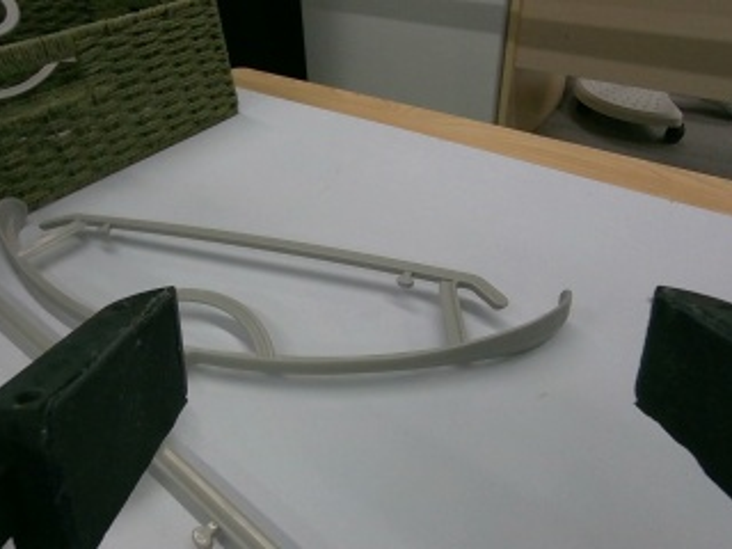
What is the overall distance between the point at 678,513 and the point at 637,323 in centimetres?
11.0

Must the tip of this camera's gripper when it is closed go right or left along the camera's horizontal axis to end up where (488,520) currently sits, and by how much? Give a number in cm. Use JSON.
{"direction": "right", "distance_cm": 4.2}

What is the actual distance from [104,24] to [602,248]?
42.5cm

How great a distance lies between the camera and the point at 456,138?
1.659ft

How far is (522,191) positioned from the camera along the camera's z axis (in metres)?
0.394

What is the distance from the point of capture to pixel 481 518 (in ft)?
0.680

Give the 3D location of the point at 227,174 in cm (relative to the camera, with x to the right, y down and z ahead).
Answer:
(-12.3, -8.9, 44.3)

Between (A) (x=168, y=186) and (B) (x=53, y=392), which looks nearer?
(B) (x=53, y=392)

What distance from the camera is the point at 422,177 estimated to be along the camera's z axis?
1.375 ft

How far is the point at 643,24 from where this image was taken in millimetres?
1194

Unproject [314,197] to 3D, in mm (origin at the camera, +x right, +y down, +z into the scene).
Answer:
(-42, -62, 404)

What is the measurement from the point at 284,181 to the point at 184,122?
14.8cm

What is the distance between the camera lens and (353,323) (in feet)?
0.972

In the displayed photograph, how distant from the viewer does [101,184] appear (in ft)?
1.443

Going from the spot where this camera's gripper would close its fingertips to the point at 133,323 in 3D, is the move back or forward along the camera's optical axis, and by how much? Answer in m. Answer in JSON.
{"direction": "back", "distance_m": 0.039}

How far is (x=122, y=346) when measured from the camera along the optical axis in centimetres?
7.0

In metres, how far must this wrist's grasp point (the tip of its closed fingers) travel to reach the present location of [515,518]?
0.144

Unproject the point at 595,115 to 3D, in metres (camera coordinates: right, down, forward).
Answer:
(0.853, -0.591, 1.838)

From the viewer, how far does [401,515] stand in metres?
0.210

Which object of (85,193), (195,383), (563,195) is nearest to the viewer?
(195,383)

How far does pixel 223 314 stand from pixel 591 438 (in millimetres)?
215

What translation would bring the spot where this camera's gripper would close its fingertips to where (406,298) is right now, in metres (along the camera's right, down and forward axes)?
(0.016, 0.008, 0.198)

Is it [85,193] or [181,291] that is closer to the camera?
[181,291]

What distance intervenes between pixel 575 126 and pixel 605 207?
159.5 cm

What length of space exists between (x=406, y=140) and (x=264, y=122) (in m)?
0.158

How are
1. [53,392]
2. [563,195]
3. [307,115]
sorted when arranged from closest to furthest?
1. [53,392]
2. [563,195]
3. [307,115]

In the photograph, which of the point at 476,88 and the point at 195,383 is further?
the point at 476,88
